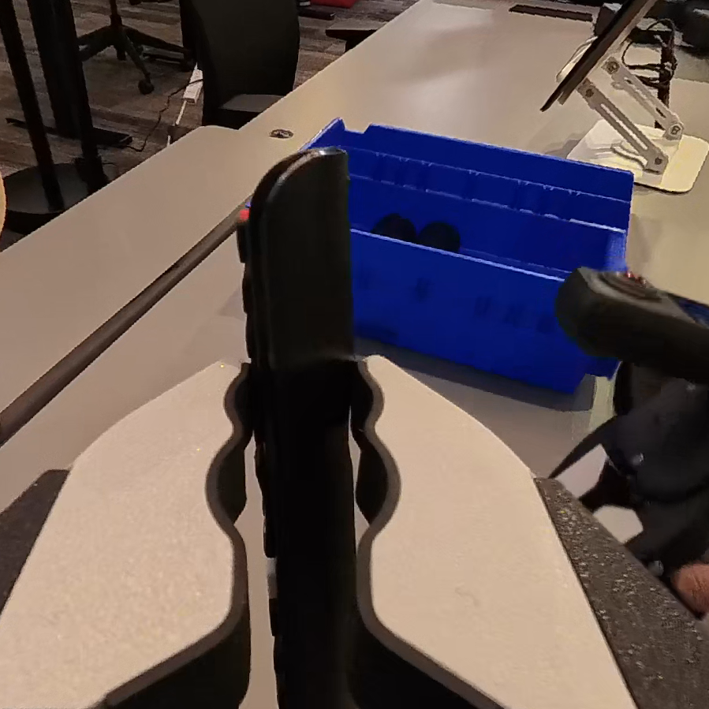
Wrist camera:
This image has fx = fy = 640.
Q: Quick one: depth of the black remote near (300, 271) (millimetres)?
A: 119 mm.
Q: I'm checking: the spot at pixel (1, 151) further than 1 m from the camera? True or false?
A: True.
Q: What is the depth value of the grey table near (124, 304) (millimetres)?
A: 550 mm.
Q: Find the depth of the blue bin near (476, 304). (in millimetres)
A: 481 mm.
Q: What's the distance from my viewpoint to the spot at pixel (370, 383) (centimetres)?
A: 11.7 cm.
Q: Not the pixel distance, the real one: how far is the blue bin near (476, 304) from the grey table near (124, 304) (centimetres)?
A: 30.1 cm.
